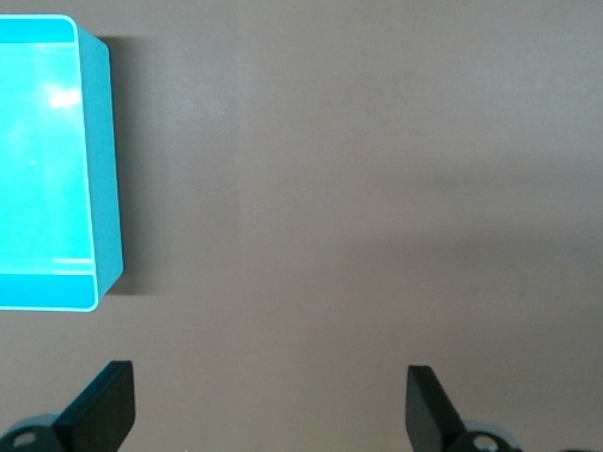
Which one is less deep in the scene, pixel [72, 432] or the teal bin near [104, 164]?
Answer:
pixel [72, 432]
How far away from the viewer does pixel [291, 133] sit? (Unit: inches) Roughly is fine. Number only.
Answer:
23
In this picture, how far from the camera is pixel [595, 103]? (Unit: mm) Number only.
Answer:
579
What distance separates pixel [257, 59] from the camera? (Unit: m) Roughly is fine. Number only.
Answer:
0.57
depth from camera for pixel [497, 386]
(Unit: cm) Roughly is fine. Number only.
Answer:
66
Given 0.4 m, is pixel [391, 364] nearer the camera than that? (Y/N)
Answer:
N
